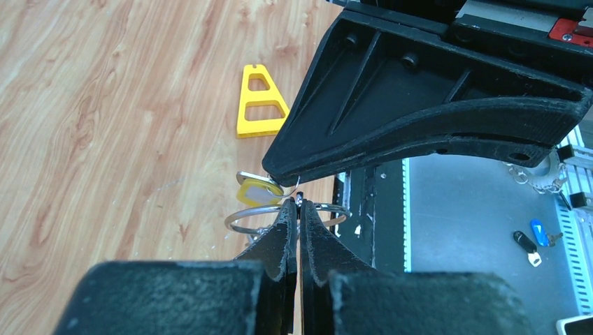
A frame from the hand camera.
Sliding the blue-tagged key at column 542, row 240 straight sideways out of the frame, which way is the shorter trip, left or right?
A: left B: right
B: right
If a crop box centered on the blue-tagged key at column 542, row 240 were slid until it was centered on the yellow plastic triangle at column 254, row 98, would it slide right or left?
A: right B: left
B: left
